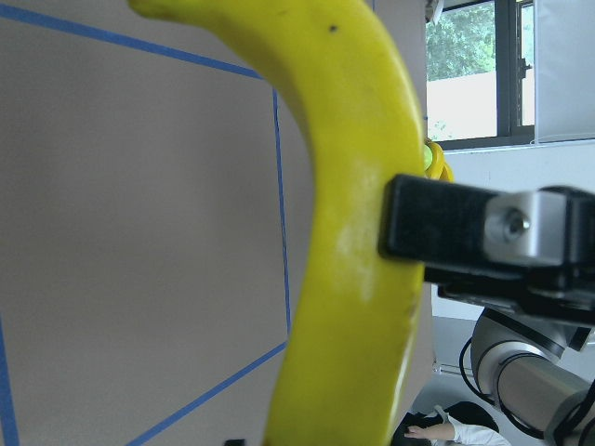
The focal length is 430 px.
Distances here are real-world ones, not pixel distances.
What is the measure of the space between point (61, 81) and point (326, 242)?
13.69 inches

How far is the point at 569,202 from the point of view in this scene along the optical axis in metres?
0.103

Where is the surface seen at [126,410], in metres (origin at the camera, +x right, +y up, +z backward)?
(-0.169, -0.184, -0.426)

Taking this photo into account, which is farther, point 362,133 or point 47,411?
point 47,411

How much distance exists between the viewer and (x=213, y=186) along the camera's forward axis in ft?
1.717

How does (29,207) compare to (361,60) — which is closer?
(361,60)

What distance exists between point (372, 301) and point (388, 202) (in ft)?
0.087

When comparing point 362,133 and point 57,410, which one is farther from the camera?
point 57,410

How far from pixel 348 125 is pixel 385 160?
0.047 feet

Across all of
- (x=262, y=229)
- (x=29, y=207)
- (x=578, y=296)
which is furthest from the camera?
(x=262, y=229)

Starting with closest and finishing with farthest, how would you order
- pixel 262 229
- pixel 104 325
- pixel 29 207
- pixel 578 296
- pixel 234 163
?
pixel 578 296, pixel 29 207, pixel 104 325, pixel 234 163, pixel 262 229

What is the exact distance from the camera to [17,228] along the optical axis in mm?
339

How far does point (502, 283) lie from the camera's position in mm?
124

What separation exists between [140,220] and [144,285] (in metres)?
0.067

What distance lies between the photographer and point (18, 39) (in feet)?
1.101

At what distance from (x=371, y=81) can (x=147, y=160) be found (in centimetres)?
36.6

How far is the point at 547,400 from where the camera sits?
454 millimetres

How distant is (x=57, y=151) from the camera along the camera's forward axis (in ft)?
1.195

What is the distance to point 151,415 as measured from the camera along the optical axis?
0.451 metres

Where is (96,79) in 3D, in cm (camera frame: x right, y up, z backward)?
(-18.3, 13.2, -39.2)

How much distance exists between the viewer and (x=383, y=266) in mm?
114

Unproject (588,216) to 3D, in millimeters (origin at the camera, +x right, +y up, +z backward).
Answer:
(70, 2, -103)

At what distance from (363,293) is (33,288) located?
1.092 ft
